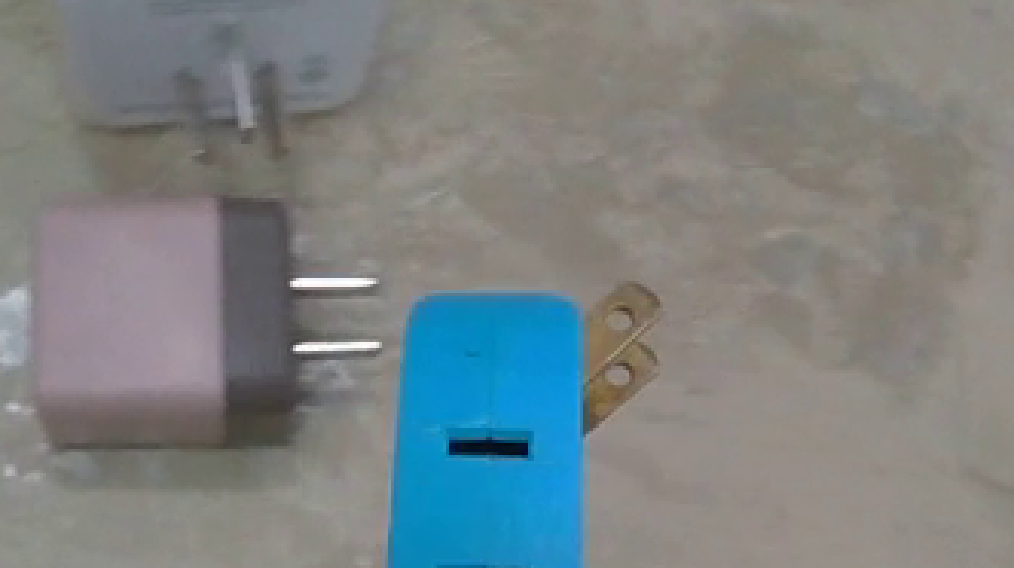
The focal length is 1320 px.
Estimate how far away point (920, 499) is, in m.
0.289
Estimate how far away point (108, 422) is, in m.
0.225
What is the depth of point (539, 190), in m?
0.282
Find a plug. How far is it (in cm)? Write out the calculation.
Position in the image: (169, 352)
Edge pixels: (206, 200), (206, 444)
Size in the image = 444 − 200 = 244 px
Physical size ≈ 4.3 cm
Distance from the camera = focal length × physical size / size in the image = 1320 × 4.3 / 244 = 23.3 cm
